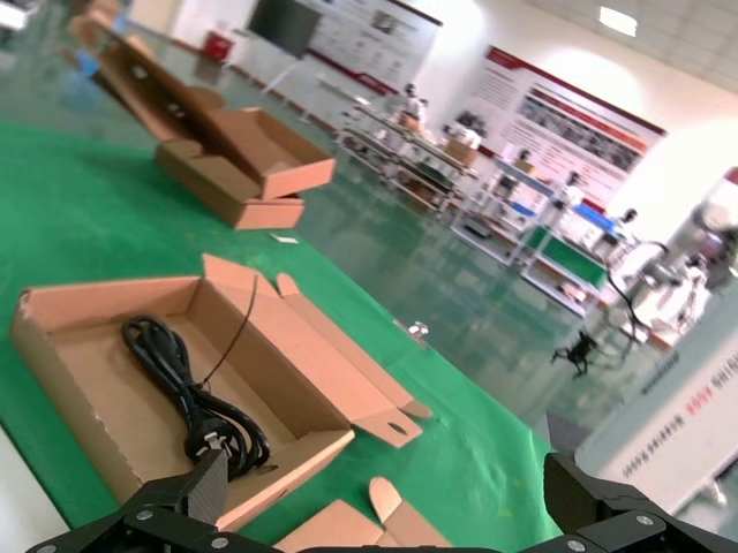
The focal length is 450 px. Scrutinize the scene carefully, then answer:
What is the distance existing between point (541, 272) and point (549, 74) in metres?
2.361

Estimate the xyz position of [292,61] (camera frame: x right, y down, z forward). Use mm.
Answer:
(-1039, -2858, 5918)

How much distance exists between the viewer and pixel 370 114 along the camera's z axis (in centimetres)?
576.0

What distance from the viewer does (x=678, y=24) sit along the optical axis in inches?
169.29

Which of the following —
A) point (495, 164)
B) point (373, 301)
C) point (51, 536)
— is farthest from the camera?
point (495, 164)

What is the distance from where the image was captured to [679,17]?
13.907ft

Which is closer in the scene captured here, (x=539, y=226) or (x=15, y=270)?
(x=15, y=270)

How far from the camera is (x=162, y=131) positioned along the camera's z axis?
604 millimetres

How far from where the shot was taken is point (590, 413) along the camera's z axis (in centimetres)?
278.7

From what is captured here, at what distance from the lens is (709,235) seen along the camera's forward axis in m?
1.535

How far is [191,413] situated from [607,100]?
19.019 feet

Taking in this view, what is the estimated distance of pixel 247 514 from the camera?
0.298 meters

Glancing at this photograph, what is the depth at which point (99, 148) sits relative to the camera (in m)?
0.811

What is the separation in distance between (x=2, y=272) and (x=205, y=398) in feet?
0.819

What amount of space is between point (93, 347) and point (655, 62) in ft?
19.701

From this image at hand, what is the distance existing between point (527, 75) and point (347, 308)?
550.9 cm

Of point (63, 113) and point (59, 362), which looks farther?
point (63, 113)

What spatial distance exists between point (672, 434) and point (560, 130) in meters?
4.734

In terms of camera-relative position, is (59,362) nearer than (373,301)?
Yes

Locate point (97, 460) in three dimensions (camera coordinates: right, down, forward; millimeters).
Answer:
(-192, 128, 313)

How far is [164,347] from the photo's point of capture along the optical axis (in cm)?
42.1

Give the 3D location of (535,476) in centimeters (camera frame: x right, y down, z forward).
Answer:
(21.5, 25.9, 58.6)

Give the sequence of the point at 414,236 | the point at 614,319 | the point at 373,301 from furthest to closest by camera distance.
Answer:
the point at 414,236 > the point at 614,319 > the point at 373,301
